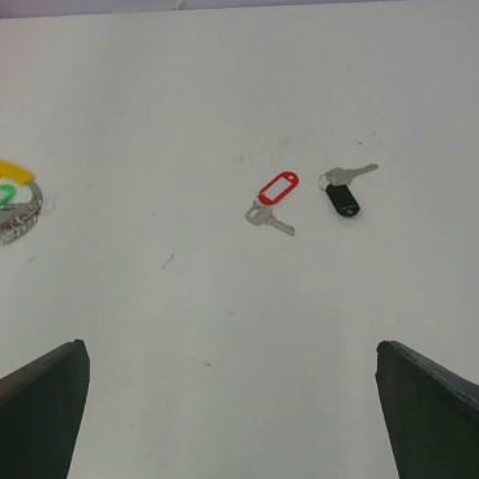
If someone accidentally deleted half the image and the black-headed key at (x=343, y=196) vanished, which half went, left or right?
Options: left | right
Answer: right
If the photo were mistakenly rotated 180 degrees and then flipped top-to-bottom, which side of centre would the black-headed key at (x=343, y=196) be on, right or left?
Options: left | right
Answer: left
